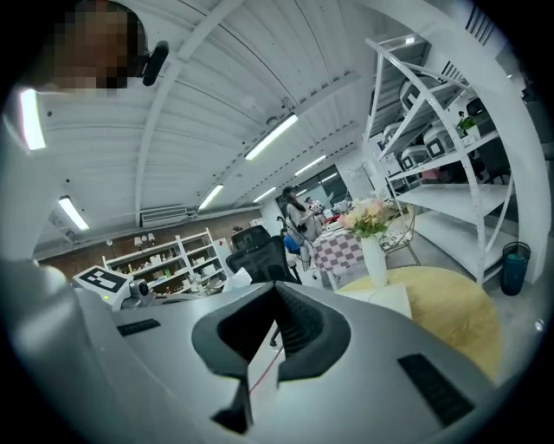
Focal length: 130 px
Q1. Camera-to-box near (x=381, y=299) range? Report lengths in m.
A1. 0.28m.

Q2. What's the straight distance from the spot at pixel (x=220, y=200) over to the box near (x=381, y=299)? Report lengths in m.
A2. 5.01m.

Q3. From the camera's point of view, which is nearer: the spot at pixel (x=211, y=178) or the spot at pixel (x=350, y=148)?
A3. The spot at pixel (x=211, y=178).

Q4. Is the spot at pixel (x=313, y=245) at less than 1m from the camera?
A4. No.

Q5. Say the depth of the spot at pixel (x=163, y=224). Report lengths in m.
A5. 3.31m.

